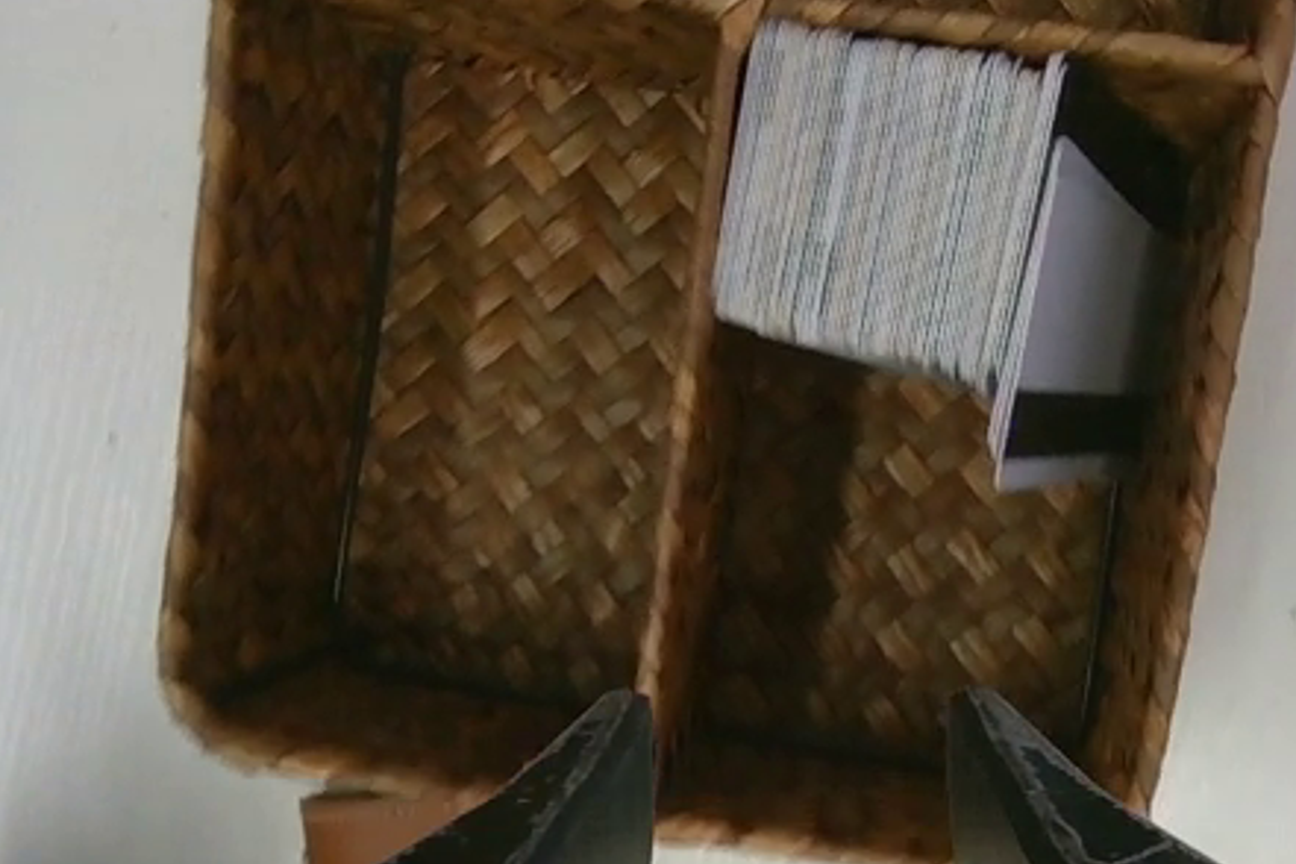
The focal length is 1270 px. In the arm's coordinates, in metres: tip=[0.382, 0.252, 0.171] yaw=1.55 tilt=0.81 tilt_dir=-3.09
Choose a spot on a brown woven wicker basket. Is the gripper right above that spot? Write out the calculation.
Brown woven wicker basket: pixel (213, 451)
Going straight down, the gripper lands at: (857, 588)
Gap right in the image ≈ -0.119 m
Gap up in the image ≈ 0.032 m
Image right, in the arm's axes = (cos(yaw), sin(yaw)) = (cos(1.55), sin(1.55)) = (0.021, 1.000)
Image up, in the arm's axes = (-sin(yaw), cos(yaw)) = (-1.000, 0.021)
Move = gap right * image right + gap up * image up = -0.119 * (0.021, 1.000) + 0.032 * (-1.000, 0.021) = (-0.034, -0.118) m
Goal = tip + move = (0.382, 0.252) + (-0.034, -0.118) = (0.348, 0.134) m
Distance to move = sqrt((-0.034)^2 + (-0.118)^2) = 0.123 m
Lined up (within 0.02 m)? 0.123 >= 0.02, so no
